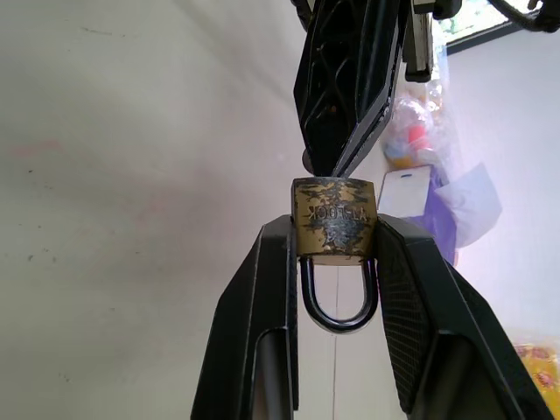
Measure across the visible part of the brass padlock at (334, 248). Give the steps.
Physical size ≈ 4.0 cm
Endpoints: (334, 178), (334, 331)
Size in pixels = 331 - 178 = 153 px
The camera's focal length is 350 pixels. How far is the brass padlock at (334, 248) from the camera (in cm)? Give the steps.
Distance from the camera = focal length × physical size / size in pixels = 350 × 4.0 / 153 = 9.2 cm
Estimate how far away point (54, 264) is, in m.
0.115
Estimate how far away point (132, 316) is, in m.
0.133
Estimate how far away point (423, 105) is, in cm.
43.3
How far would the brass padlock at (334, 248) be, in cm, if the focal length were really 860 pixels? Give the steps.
Distance from the camera = focal length × physical size / size in pixels = 860 × 4.0 / 153 = 22.5 cm
